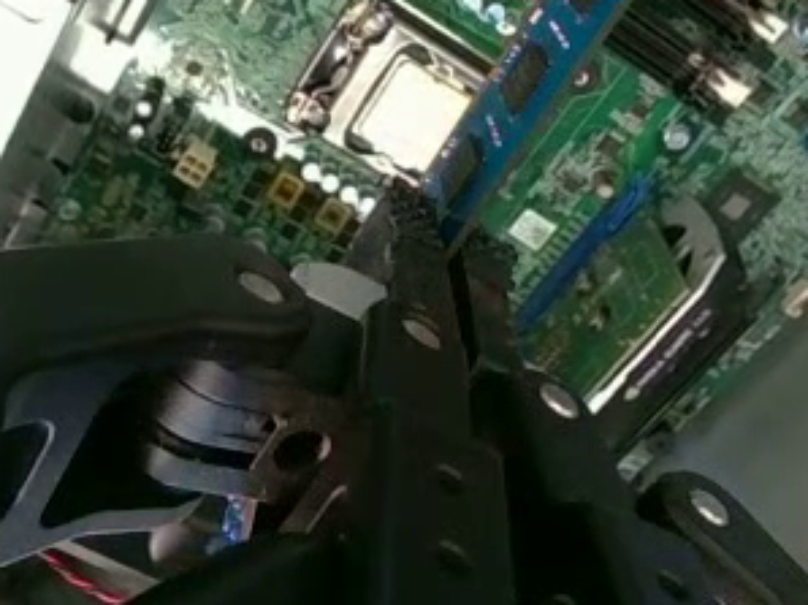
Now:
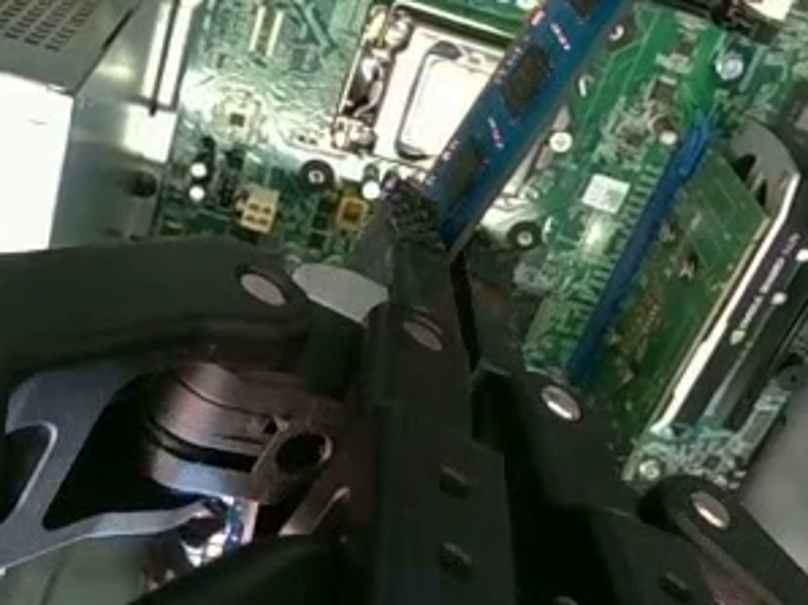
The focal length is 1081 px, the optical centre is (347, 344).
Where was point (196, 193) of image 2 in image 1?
[135, 132]
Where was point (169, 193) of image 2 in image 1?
[106, 125]
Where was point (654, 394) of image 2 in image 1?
hidden
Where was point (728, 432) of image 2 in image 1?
hidden
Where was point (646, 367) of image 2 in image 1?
hidden
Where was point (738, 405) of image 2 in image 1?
hidden
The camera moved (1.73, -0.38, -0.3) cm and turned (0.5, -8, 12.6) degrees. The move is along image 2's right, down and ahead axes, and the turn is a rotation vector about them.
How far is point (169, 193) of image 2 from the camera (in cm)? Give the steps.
Same point in image 1: (106, 125)
Lens distortion: small
Corrected for the turn = (106, 125) rotated by (-0.5, 8, -12.6) degrees = (220, 180)
Disparity in x = 220 - 169 = 51 px
Pixels from centre = 220 - 347 = -127 px
Depth = (focal length * move right - pixels from centre * move ahead) / disparity = (1081 * 1.73 - (-127) * (-0.3)) / 51 = (1870.13 - 38.1) / 51 = 1832.03 / 51 = 35.9 cm
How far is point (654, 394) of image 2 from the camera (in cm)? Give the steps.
Same point in image 1: hidden, so can't triangulate
Depth ≈ 32.3 cm
